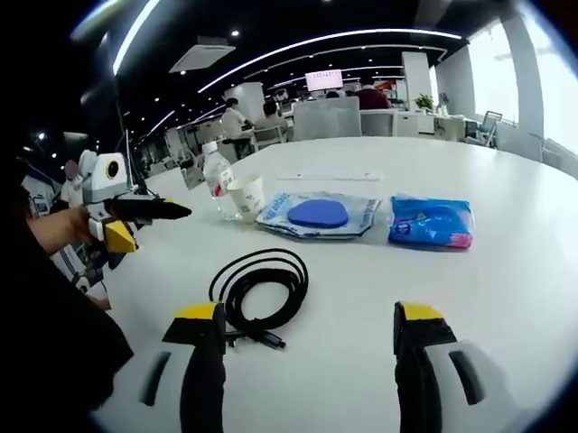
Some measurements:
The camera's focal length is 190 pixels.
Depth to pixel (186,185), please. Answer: 1936 millimetres.
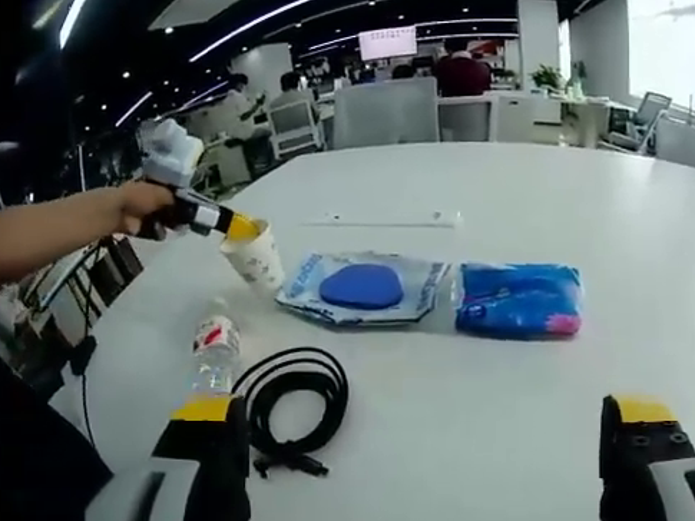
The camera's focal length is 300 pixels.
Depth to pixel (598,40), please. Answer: 2322 millimetres.
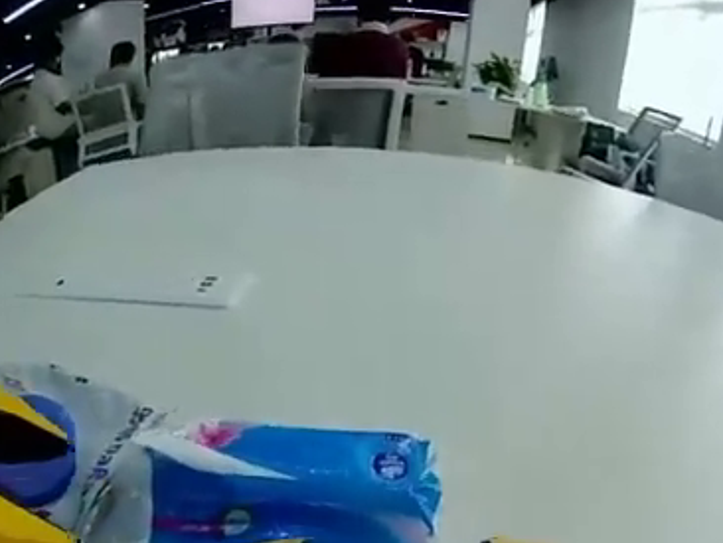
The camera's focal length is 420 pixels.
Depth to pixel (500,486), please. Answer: 195 millimetres.
